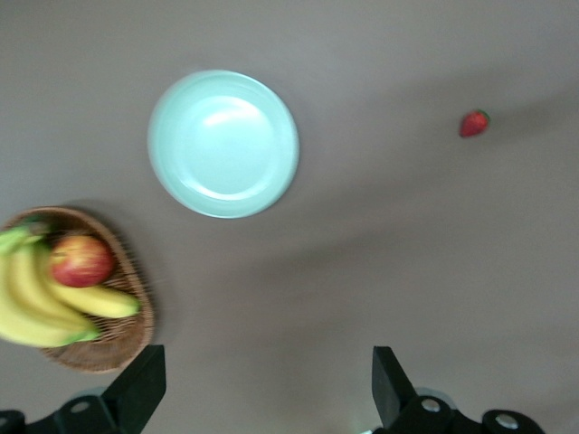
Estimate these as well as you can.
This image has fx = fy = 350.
**Across, is the pale mint-green plate at (223, 146) bigger than 300 millimetres?**
No.

**Give the 3D distance separating the pale mint-green plate at (223, 146) and the red apple at (81, 259). I need it in millimeters. Leave out the unit.**
249

**i need the depth for the pale mint-green plate at (223, 146)
I need it in millimeters. Leave out the unit.**
496

